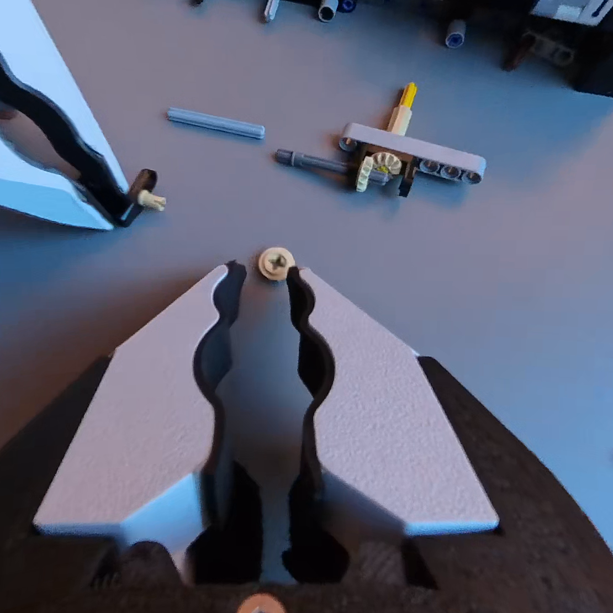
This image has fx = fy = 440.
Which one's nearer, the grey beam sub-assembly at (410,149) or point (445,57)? the grey beam sub-assembly at (410,149)
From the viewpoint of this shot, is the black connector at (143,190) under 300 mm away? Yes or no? yes
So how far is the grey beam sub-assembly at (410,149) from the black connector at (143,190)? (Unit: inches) about 4 in
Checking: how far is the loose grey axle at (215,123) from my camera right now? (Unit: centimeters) about 18 cm
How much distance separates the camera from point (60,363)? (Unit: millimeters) about 143 mm
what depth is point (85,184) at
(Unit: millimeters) about 153 mm
